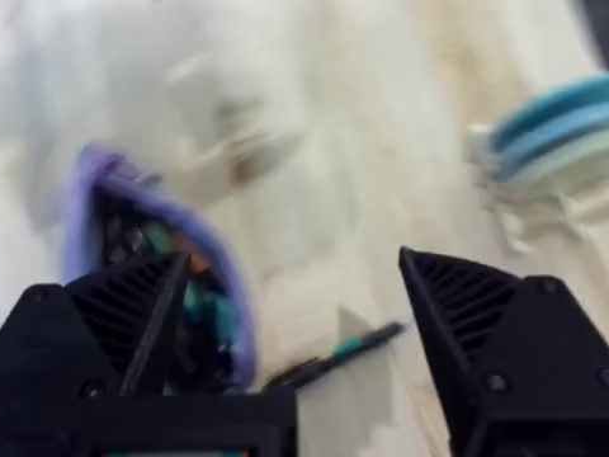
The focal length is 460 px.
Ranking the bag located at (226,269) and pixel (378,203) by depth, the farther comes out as pixel (378,203).
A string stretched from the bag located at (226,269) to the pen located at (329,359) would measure 13.1 cm.
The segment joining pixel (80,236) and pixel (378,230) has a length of 24.5 cm.
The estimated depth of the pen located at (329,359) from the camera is 37.8 cm.
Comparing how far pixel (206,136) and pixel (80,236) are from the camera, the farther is pixel (206,136).
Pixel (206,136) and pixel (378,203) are 16.7 cm apart.
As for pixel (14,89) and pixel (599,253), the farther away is pixel (599,253).
